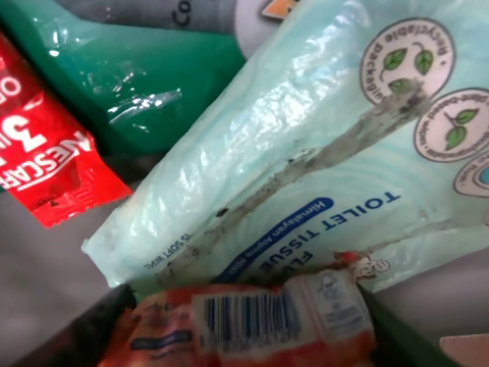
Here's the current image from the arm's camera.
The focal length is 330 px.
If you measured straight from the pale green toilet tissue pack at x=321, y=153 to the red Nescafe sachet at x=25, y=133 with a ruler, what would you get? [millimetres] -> I get 71 millimetres.
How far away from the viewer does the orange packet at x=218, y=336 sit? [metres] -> Roughly 0.069 metres.
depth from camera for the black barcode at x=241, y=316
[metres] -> The black barcode at x=241, y=316 sits about 0.073 metres away.
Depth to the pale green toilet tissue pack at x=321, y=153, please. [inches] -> The depth is 2.6 inches.
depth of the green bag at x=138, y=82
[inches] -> 3.1 inches.
